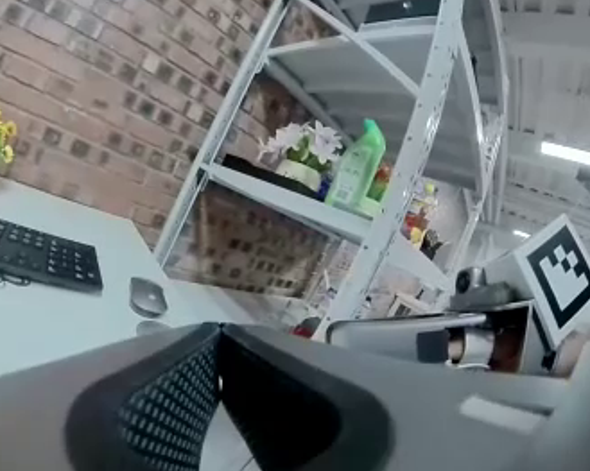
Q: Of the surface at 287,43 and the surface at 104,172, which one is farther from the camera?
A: the surface at 287,43
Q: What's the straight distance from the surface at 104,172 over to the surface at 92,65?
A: 30 centimeters
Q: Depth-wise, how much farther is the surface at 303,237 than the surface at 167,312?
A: 95 centimeters
